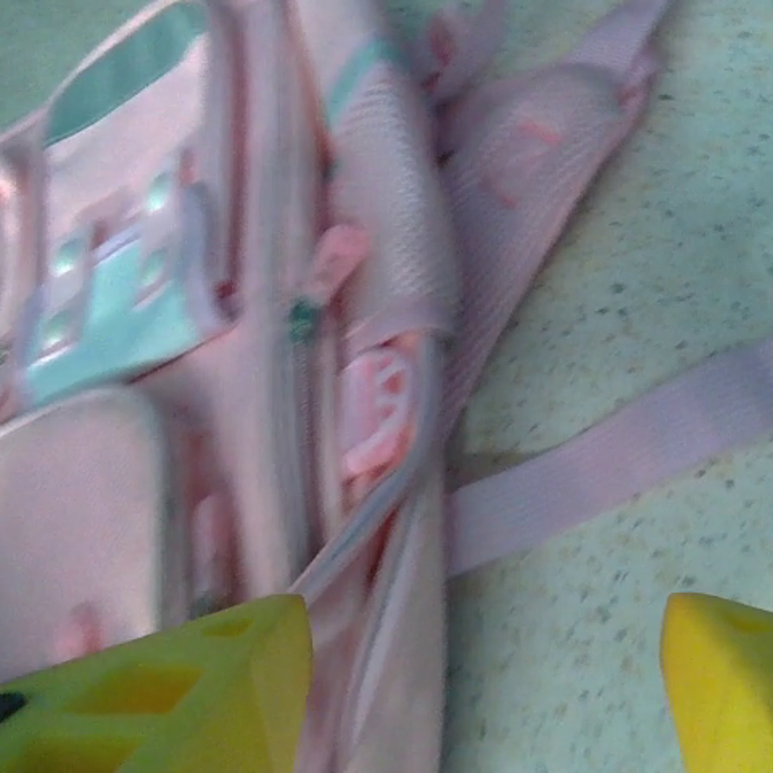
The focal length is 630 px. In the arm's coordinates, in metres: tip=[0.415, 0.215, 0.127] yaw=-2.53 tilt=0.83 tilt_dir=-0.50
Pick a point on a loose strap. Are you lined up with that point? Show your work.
Loose strap: pixel (651, 435)
Spot straight below the gripper: (646, 592)
Error right in the image ≈ 0.006 m
Error up in the image ≈ 0.047 m
Image right, in the arm's axes = (cos(yaw), sin(yaw)) = (cos(-2.53), sin(-2.53)) = (-0.819, -0.574)
Image up, in the arm's axes = (-sin(yaw), cos(yaw)) = (0.574, -0.819)
Move = error right × image right + error up × image up = 0.006 × (-0.819, -0.574) + 0.047 × (0.574, -0.819) = (0.022, -0.042) m
Goal = tip + move = (0.415, 0.215) + (0.022, -0.042) = (0.437, 0.173) m
Length of the move = √(0.022² + (-0.042)²) = 0.047 m
Lined up (within 0.02 m)? 0.047 ≥ 0.02, so no
